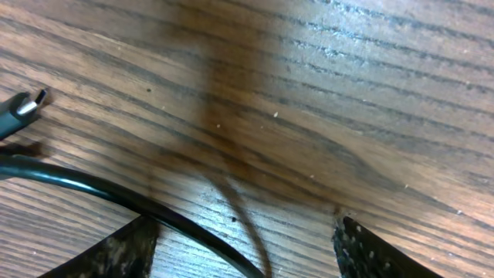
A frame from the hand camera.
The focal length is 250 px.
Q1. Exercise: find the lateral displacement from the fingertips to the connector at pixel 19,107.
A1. left 2.7 in

